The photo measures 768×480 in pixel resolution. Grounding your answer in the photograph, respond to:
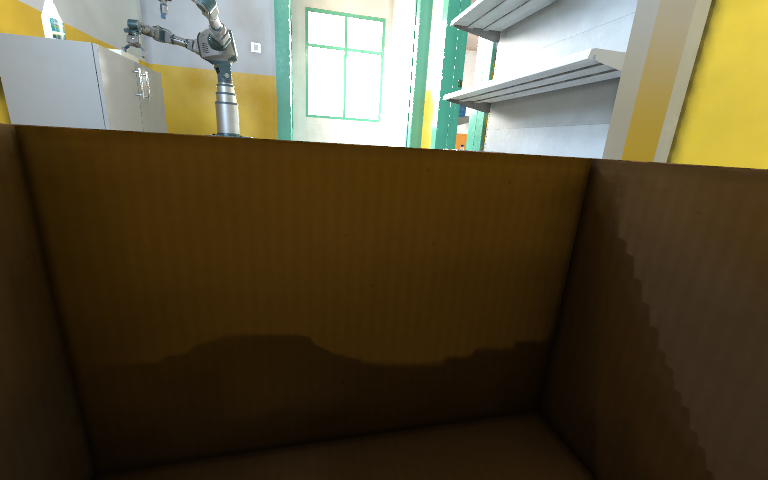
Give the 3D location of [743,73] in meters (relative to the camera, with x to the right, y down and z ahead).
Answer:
(1.113, -0.516, 1.040)

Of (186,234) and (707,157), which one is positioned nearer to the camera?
(186,234)

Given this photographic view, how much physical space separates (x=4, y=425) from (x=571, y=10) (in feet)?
6.945

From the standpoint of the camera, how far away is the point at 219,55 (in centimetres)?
238.4

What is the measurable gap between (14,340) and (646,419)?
1.013 ft

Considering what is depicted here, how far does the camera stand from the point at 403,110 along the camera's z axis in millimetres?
4602

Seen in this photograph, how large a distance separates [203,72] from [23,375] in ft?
12.718

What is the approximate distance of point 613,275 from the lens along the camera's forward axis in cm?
20.1

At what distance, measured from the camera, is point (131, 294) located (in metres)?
0.175

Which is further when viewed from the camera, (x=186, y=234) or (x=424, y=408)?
(x=424, y=408)

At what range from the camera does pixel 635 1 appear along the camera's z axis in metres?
1.273

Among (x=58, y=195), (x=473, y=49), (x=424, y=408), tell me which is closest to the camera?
(x=58, y=195)

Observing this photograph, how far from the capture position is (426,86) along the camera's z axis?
146.93 inches

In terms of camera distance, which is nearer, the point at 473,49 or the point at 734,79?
the point at 734,79

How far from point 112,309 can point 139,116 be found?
247.8 cm

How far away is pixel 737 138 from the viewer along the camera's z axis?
1.055m

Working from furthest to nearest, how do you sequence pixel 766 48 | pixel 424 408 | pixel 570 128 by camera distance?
1. pixel 570 128
2. pixel 766 48
3. pixel 424 408

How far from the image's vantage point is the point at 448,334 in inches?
8.97

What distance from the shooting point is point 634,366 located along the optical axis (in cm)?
18.9

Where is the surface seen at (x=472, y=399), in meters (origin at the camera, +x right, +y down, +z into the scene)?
(0.066, 0.118, 0.249)

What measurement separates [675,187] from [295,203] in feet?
0.635

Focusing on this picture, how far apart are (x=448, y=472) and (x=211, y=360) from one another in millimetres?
162

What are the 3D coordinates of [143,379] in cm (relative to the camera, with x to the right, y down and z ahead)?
(-13.6, 7.9, 18.9)
